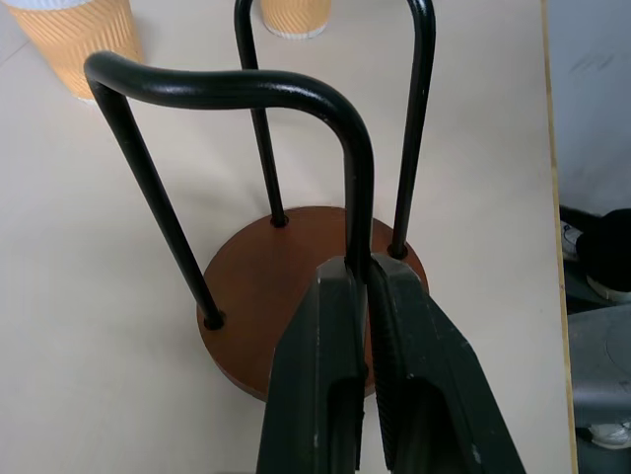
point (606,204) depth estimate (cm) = 97.1
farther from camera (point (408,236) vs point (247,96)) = point (408,236)
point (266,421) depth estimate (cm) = 5.9
